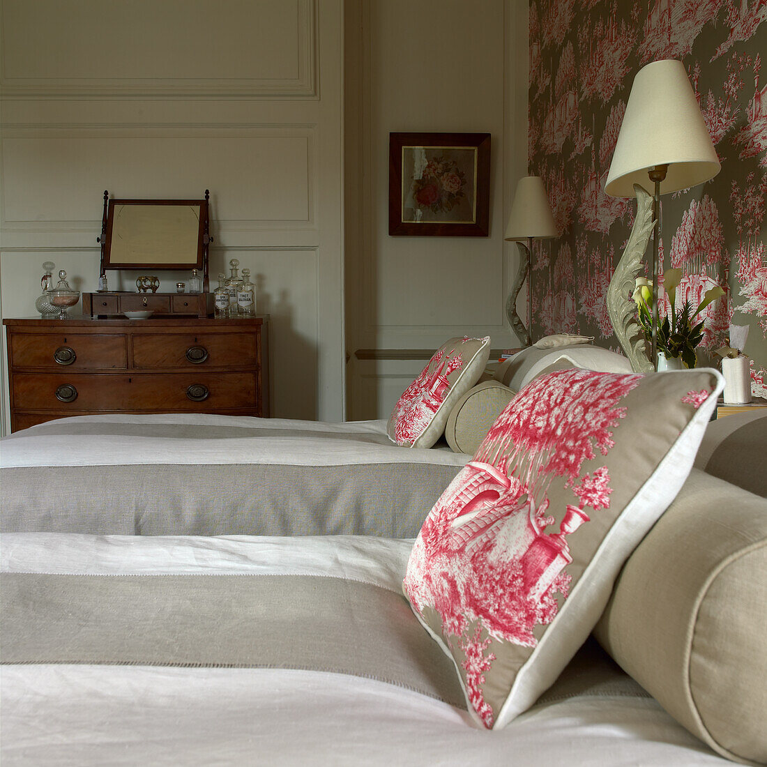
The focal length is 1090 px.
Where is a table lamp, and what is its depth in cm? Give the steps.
Pixel: (662, 148)
Edge pixels: (652, 365), (666, 59)
Apparent size = √((666 − 652)² + (365 − 59)²) = 306 px
Real size ≈ 78.4 cm
Distance = focal length × real size ÷ apparent size = 1090 × 78.4 ÷ 306 = 279.3 cm
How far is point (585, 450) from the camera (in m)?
1.779
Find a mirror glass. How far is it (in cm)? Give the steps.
Pixel: (154, 234)
Edge pixels: (106, 238), (202, 230)
Apparent size = √((202 − 106)² + (238 − 230)²) = 96 px
Real size ≈ 43.8 cm
Distance = focal length × real size ÷ apparent size = 1090 × 43.8 ÷ 96 = 497.3 cm
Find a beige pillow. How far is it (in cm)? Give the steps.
Pixel: (437, 392)
Edge pixels: (397, 443), (485, 336)
Apparent size = √((485 − 397)² + (443 − 336)²) = 139 px
Real size ≈ 38.6 cm
Distance = focal length × real size ÷ apparent size = 1090 × 38.6 ÷ 139 = 302.7 cm
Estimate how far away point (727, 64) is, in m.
2.948
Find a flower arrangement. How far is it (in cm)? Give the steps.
Pixel: (680, 321)
Edge pixels: (643, 277), (694, 366)
Apparent size = √((694 − 643)² + (366 − 277)²) = 103 px
Real size ≈ 26.9 cm
Distance = focal length × real size ÷ apparent size = 1090 × 26.9 ÷ 103 = 284.7 cm
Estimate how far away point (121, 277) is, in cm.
500.1
